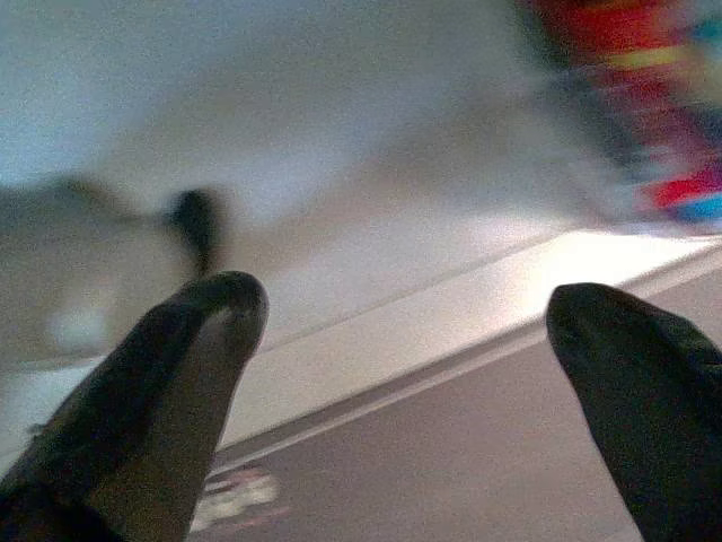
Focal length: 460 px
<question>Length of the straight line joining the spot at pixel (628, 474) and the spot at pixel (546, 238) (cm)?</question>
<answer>I'd say 61.8 centimeters.</answer>
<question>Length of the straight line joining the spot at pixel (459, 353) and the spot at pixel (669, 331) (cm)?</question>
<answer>I'd say 63.0 centimeters.</answer>
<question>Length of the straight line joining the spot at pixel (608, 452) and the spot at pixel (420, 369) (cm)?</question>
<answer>I'd say 61.0 centimeters.</answer>
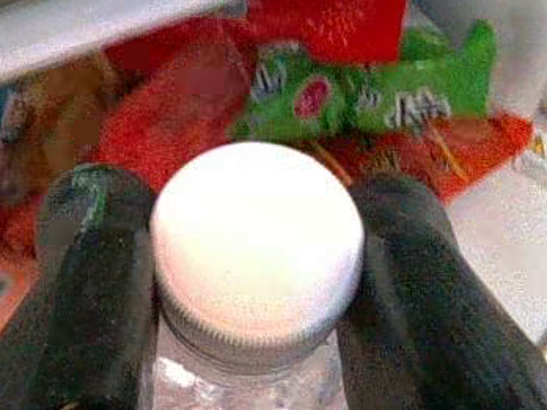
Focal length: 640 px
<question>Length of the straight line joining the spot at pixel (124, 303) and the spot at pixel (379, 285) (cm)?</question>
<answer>I'd say 2.8 centimeters.</answer>
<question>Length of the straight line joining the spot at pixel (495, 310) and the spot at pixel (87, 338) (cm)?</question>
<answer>I'd say 4.3 centimeters.</answer>
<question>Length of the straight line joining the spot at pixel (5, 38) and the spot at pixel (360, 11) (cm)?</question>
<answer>I'd say 20.5 centimeters.</answer>
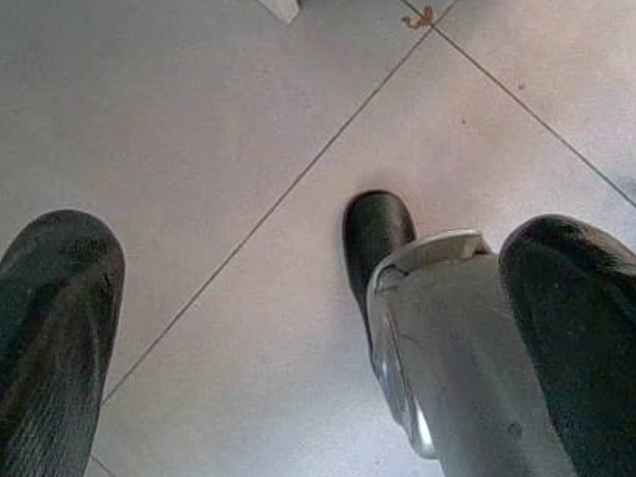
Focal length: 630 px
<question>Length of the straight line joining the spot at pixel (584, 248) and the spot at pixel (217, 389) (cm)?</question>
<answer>I'd say 59.0 centimeters.</answer>
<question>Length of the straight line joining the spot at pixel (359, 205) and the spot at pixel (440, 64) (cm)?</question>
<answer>I'd say 15.1 centimeters.</answer>
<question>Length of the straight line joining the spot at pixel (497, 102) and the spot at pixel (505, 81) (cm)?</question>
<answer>I'd say 2.1 centimeters.</answer>
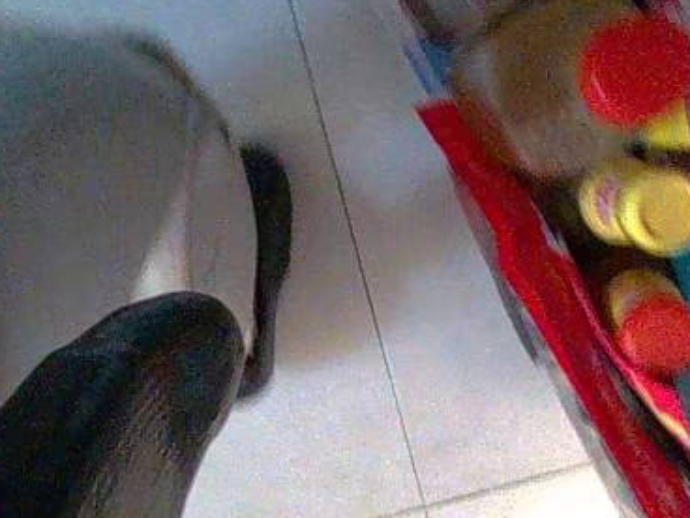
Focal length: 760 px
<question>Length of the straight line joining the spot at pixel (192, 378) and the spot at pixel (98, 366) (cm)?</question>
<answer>I'd say 1.4 centimeters.</answer>
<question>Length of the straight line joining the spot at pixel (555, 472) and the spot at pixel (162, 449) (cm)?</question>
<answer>I'd say 67.9 centimeters.</answer>
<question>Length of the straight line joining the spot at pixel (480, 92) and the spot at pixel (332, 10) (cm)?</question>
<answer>I'd say 35.6 centimeters.</answer>
